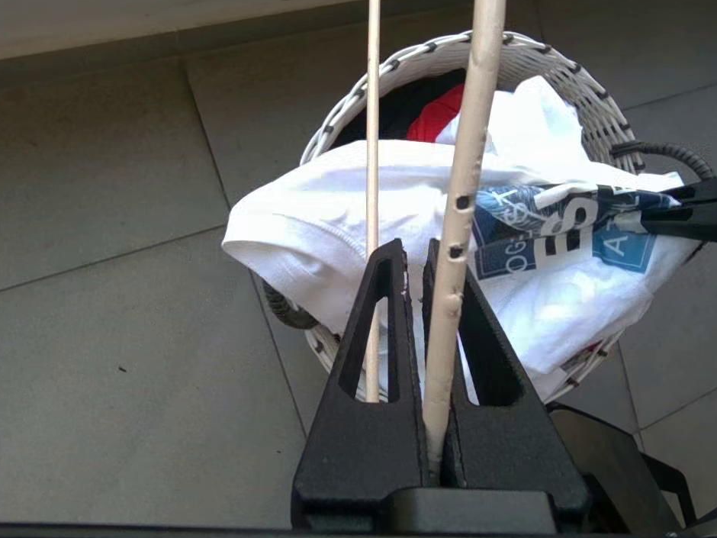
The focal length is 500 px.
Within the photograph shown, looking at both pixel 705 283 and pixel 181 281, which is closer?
pixel 181 281

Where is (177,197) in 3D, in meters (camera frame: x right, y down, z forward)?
(-0.246, -0.097, 0.685)

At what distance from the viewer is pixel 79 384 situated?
655 mm

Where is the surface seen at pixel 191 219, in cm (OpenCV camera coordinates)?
(-22.9, -6.8, 69.0)

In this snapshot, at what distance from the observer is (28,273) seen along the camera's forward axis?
2.083 feet

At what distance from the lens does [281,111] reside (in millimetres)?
720

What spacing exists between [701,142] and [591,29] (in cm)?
33.0

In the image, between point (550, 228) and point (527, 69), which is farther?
point (527, 69)

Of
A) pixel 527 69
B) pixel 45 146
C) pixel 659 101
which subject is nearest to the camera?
pixel 527 69

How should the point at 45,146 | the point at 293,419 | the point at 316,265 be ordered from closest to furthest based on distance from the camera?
the point at 316,265 → the point at 45,146 → the point at 293,419

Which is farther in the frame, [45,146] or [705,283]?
[705,283]

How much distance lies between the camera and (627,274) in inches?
14.12

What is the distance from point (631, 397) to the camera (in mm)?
920

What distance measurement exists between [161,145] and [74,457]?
1.405 feet

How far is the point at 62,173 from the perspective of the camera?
643mm

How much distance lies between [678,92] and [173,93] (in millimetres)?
905

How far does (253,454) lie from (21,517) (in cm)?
29.1

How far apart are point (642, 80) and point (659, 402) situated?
610 millimetres

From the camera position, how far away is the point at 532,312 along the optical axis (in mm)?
372

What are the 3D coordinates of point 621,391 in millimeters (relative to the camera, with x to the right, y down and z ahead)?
(490, 228, 912)

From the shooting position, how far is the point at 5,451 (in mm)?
633

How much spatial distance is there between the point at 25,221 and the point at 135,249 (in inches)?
5.13

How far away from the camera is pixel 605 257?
14.43 inches
